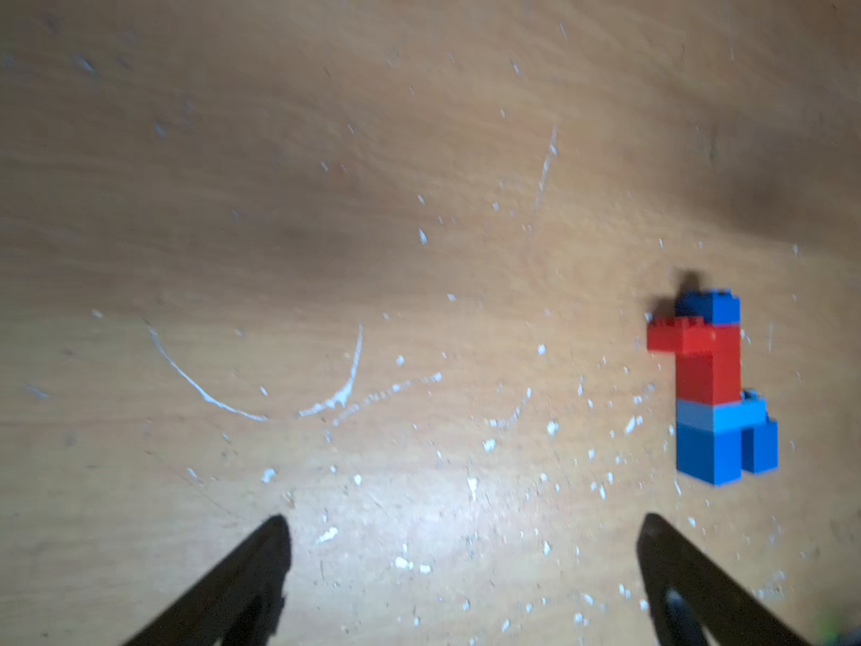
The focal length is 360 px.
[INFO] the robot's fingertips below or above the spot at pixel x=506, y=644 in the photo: above
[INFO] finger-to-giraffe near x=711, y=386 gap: 26.8 cm
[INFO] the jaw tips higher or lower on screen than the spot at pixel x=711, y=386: lower
